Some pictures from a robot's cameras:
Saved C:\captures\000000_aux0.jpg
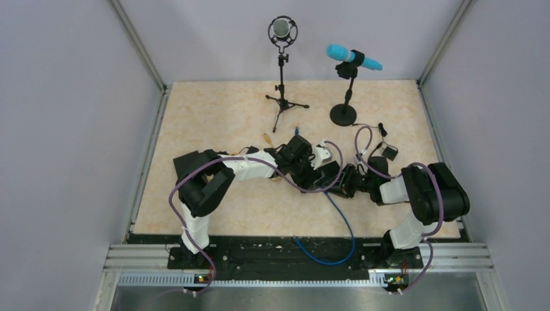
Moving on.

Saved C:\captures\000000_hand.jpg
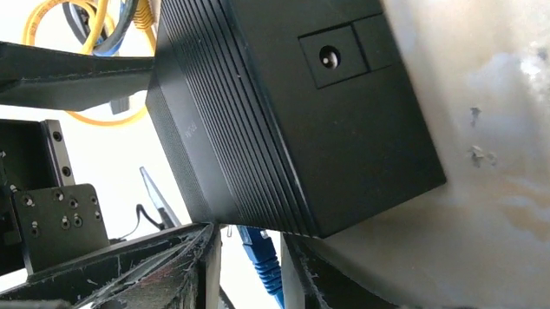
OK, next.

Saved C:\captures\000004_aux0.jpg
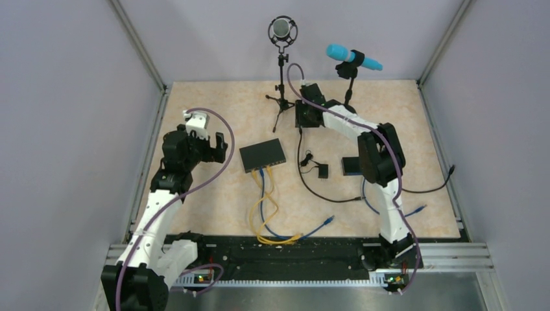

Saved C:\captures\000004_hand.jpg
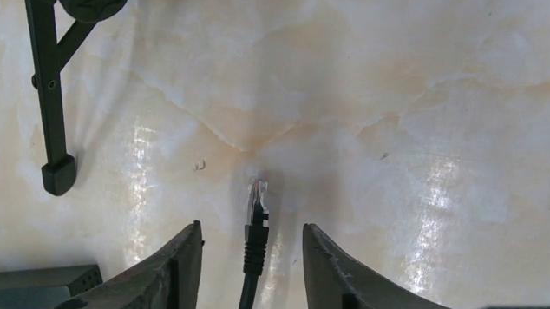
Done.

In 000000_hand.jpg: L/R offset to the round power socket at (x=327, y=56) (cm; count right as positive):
+1.5
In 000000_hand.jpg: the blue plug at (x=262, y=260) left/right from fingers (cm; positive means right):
+0.4
